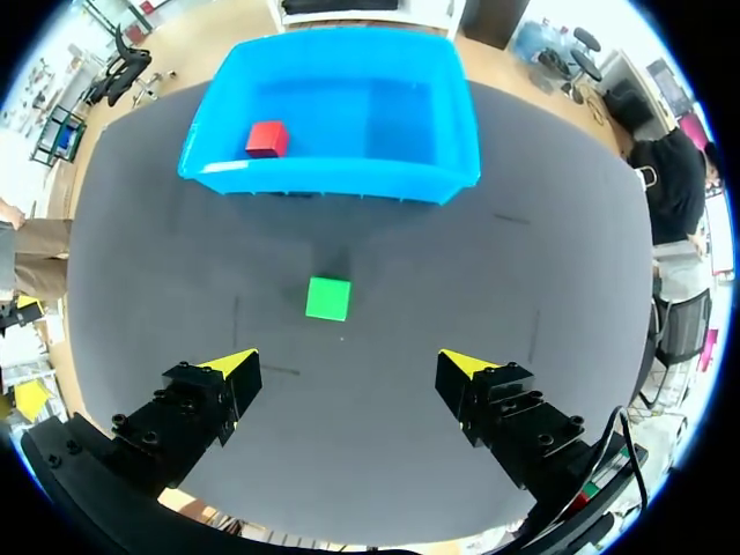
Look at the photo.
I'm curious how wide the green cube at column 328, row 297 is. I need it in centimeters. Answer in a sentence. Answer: To grasp the green cube at column 328, row 297, the gripper must open about 3.1 centimeters.
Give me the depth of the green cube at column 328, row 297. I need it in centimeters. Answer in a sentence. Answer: The green cube at column 328, row 297 sits 17.9 centimeters from the camera.
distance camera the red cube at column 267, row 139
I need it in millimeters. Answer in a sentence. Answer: The red cube at column 267, row 139 is at a depth of 185 millimeters.
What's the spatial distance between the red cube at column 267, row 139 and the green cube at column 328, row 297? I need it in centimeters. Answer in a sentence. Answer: The vector from the red cube at column 267, row 139 to the green cube at column 328, row 297 has a length of 14.8 centimeters.
